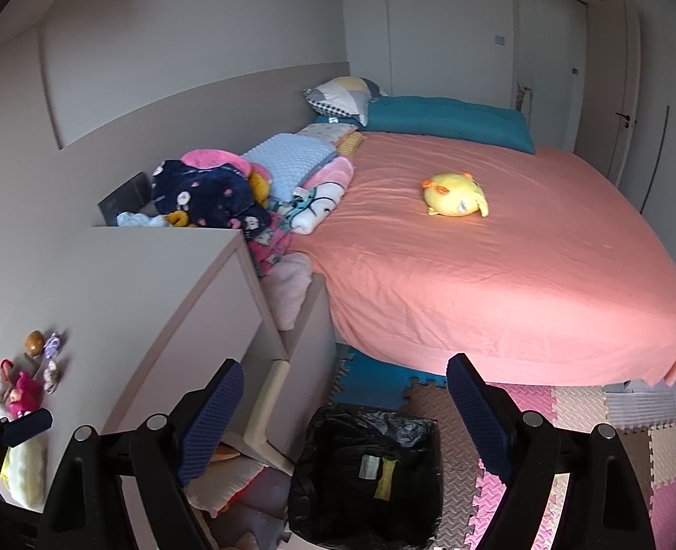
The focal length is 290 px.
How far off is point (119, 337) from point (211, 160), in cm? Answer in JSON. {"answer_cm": 57.2}
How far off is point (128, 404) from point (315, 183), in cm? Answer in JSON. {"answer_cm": 85.6}
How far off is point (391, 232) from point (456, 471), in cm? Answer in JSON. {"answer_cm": 76.1}
